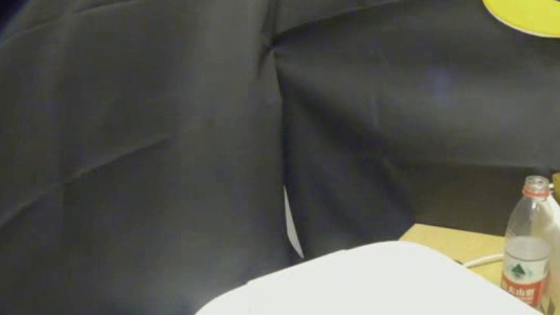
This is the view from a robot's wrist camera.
The spot at (x=284, y=38) is farther from the camera than the spot at (x=473, y=133) by 31.6 cm.
The nearer to the camera, of the spot at (x=317, y=115) and the spot at (x=163, y=238), is the spot at (x=163, y=238).
The actual distance between the spot at (x=317, y=115) and the spot at (x=390, y=58) is close to 25.7 cm.
From the viewpoint of this photo, the spot at (x=447, y=151) is 61.0 cm away.
